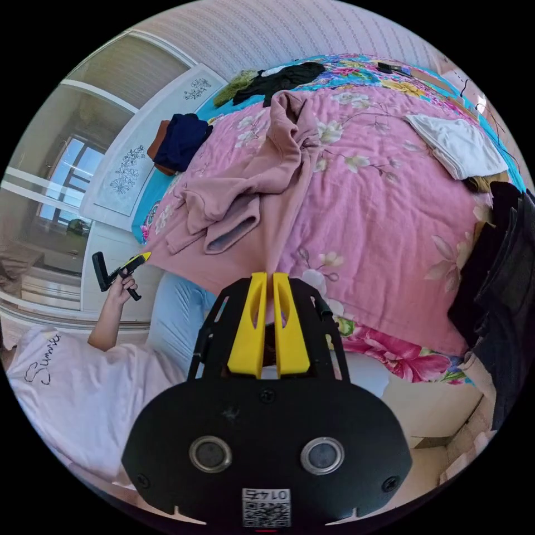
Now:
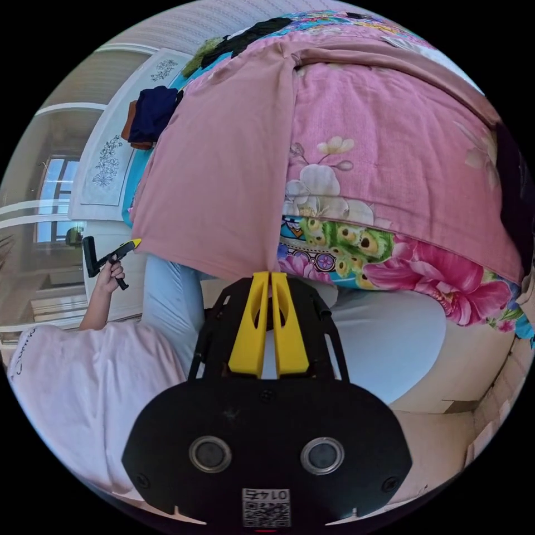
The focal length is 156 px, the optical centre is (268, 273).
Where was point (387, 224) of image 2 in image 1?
[351, 316]
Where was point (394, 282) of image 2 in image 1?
[352, 347]
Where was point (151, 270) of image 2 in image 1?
[161, 296]
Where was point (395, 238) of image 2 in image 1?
[356, 324]
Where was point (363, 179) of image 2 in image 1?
[342, 288]
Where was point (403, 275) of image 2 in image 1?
[359, 344]
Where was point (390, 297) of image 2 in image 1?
[349, 357]
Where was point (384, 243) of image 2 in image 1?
[348, 326]
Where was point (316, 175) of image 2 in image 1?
[313, 277]
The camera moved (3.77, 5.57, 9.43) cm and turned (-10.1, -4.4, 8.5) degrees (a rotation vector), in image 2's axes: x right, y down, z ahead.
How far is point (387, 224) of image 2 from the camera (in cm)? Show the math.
Same point in image 1: (351, 316)
Lens distortion: too large to triangulate
Depth by eye ≈ 12.1 cm
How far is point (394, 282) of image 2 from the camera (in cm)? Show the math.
Same point in image 1: (352, 347)
Lens distortion: too large to triangulate
Depth by eye ≈ 14.5 cm
